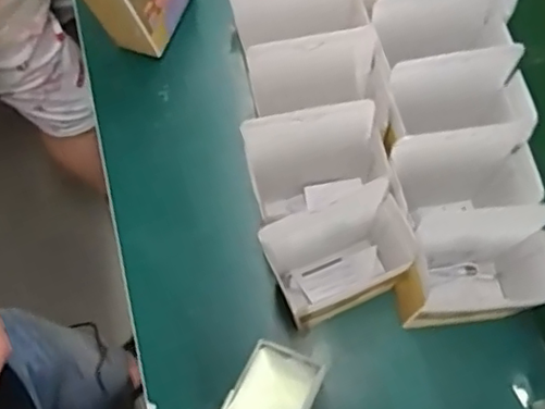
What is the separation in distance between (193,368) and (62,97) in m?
0.516

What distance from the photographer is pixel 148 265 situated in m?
0.776

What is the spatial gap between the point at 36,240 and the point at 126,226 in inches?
55.43

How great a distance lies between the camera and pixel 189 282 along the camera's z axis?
30.23 inches

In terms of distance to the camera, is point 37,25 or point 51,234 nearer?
point 37,25

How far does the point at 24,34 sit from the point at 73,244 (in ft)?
4.087

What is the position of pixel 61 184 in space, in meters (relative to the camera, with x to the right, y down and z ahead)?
(-0.663, -0.063, 2.064)

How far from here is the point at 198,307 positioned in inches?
29.76

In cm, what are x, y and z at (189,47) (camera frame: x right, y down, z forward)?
(-10.6, -20.2, 83.5)

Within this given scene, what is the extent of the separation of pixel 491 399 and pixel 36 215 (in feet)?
5.575

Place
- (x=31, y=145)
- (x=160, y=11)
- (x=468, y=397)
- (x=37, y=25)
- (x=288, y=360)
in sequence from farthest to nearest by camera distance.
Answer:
(x=31, y=145)
(x=37, y=25)
(x=160, y=11)
(x=468, y=397)
(x=288, y=360)

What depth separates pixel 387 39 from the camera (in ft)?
2.027

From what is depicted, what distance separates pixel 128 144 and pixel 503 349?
503 mm

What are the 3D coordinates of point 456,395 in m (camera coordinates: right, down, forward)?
(0.205, 0.213, 0.707)

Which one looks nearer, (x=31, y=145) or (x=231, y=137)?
(x=231, y=137)

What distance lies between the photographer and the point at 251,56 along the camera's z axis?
570 mm

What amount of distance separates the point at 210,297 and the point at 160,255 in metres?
0.081

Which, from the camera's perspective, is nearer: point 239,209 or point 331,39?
point 331,39

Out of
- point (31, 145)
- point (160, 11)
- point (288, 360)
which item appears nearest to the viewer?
point (288, 360)

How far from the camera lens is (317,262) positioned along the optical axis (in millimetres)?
725

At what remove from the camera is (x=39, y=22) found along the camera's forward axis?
3.093ft

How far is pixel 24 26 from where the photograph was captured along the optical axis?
3.011 ft

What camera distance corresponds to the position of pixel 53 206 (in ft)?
6.809
